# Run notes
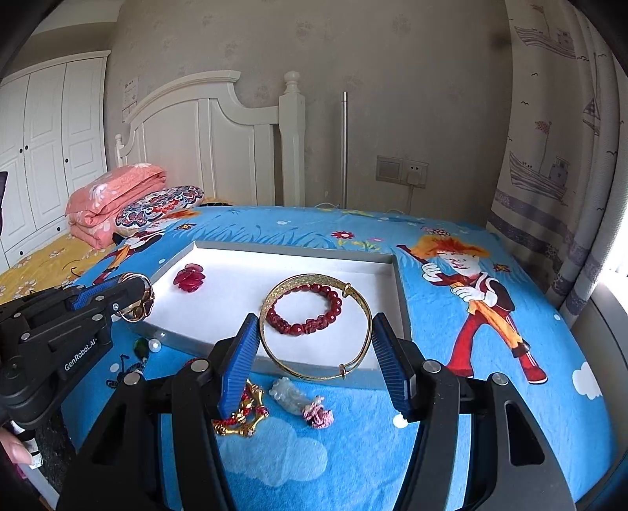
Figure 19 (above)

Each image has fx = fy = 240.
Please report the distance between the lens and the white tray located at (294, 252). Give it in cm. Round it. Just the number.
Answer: 32
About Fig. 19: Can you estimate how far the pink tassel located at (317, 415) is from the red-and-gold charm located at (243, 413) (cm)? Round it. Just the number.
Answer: 6
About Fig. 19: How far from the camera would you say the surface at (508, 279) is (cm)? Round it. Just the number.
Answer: 30
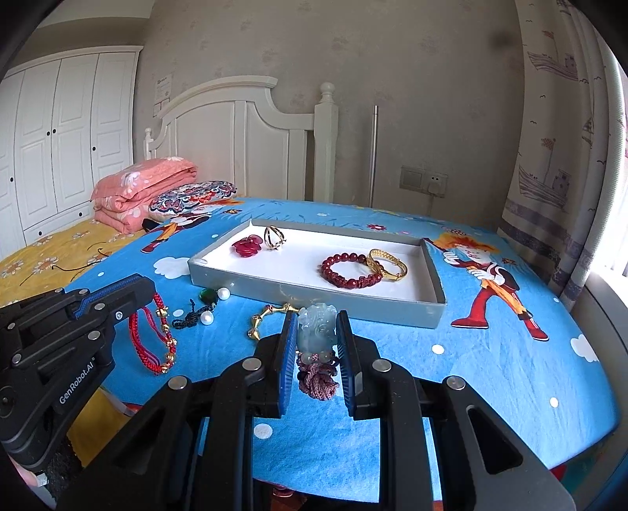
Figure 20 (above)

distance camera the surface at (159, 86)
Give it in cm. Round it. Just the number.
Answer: 120
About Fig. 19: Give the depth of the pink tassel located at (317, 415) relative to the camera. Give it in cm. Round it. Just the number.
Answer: 14
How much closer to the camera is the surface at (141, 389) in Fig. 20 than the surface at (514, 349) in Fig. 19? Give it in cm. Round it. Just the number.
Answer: 4
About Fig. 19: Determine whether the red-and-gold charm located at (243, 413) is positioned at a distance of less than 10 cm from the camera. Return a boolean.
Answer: false
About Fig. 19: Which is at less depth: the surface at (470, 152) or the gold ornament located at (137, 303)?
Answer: gold ornament located at (137, 303)
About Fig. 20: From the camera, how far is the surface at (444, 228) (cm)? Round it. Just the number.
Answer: 52
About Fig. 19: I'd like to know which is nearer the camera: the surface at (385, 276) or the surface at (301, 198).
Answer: surface at (385, 276)
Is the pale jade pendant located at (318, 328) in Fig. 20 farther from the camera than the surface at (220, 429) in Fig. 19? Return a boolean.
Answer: false
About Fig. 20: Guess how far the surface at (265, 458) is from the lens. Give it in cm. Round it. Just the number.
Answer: 11
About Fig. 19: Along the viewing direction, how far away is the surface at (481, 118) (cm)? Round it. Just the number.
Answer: 55
